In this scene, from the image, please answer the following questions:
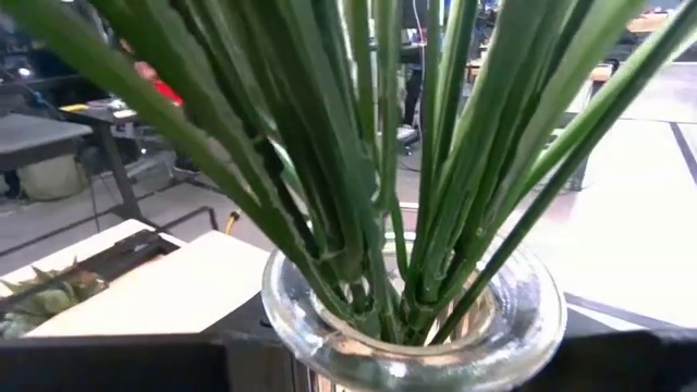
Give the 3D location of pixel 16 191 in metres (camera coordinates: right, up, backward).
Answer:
(-2.717, 0.041, -2.802)

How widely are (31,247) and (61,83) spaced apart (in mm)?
1462

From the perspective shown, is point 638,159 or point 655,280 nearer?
point 655,280

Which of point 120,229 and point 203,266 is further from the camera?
point 120,229

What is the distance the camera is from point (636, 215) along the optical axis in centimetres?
226.2

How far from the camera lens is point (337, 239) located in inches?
2.57

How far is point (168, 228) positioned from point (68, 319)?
230.8cm

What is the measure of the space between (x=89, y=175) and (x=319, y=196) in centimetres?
362.6

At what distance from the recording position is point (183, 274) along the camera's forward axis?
0.347 m

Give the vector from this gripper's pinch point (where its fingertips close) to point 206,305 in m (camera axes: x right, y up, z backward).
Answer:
(-0.140, -0.077, -0.197)

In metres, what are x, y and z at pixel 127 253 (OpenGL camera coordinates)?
(-0.403, -0.101, -0.620)

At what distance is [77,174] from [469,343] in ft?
11.728

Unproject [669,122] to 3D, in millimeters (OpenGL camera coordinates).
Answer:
(3440, 809, -3828)

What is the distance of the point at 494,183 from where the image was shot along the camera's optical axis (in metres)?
0.061

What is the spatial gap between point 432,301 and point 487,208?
2.4 cm

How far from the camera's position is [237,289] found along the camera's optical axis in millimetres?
323

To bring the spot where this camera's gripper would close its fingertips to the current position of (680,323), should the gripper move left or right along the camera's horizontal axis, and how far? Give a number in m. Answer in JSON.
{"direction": "right", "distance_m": 1.378}

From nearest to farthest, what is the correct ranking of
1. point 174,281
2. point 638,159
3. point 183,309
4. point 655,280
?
point 183,309
point 174,281
point 655,280
point 638,159

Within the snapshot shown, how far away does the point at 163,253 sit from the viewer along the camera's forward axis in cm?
63.5

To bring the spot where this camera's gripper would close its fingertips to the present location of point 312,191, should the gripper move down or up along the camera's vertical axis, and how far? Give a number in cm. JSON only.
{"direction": "up", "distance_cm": 1.9}

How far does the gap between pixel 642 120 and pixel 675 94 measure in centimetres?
124.3

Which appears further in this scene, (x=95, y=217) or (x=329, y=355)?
(x=95, y=217)

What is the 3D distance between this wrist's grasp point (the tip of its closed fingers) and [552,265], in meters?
2.094

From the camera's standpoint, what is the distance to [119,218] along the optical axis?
250.6 cm

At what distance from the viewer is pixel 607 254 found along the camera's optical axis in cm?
194.0

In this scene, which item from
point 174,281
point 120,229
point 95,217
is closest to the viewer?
point 174,281

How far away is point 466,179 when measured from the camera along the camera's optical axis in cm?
6.1
